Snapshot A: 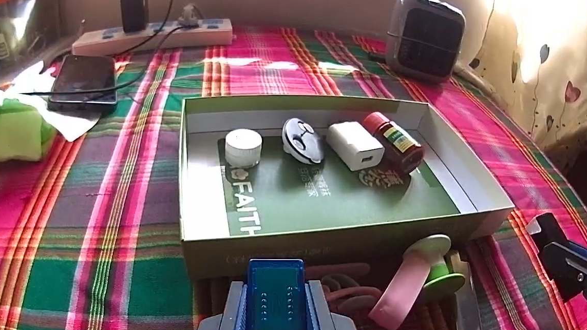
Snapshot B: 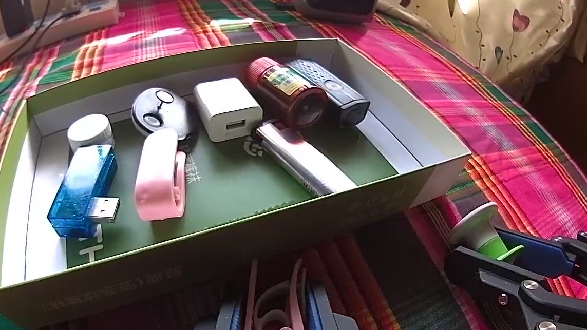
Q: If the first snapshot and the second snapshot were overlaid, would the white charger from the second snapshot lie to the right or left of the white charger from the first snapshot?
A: Left
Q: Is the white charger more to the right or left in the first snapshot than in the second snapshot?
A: Right
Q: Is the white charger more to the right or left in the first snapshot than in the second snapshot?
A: Right
